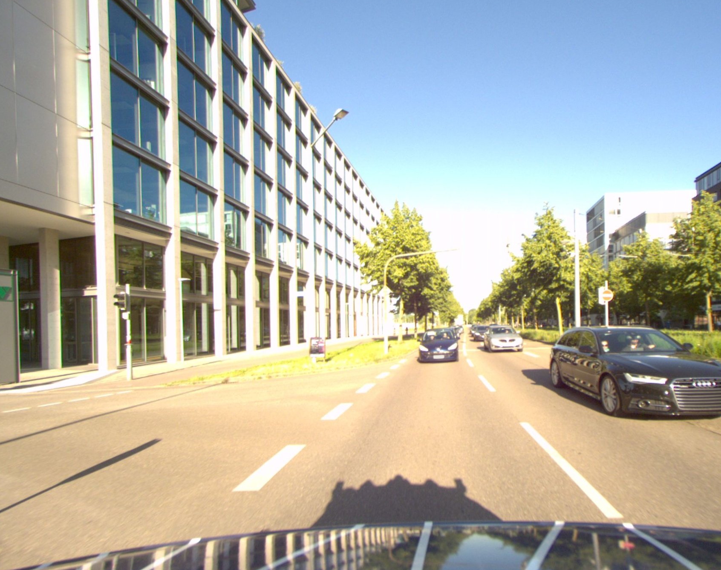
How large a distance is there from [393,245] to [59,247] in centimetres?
1813

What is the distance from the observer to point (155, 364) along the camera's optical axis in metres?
22.9

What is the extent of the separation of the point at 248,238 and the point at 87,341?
38.7 ft

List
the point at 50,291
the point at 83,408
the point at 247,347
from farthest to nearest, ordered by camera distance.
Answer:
the point at 247,347 > the point at 50,291 > the point at 83,408

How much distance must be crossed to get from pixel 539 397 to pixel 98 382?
15780mm

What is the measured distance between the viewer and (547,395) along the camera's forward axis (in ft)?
26.4

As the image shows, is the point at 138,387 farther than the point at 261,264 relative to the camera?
No

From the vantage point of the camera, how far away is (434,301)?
161 feet

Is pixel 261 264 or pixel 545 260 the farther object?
pixel 261 264

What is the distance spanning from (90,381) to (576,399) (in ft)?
56.4

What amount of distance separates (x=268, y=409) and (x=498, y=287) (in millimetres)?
54757

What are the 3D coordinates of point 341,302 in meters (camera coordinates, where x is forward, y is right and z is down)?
(57.01, -2.16, 2.72)

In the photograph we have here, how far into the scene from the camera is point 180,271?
950 inches

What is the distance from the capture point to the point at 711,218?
26.4m

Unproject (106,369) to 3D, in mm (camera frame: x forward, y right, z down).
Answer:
(19299, -10965, 3896)

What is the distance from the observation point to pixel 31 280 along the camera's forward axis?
85.0ft

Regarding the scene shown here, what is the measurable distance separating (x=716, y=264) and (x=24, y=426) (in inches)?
1437

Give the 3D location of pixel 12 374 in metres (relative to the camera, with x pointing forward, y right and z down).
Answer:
(16.07, -12.11, 3.35)

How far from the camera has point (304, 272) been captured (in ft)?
133

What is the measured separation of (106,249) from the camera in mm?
19926

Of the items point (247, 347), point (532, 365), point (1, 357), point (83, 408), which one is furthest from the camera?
point (247, 347)

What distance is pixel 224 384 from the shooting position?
549 inches

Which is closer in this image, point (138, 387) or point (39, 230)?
point (138, 387)
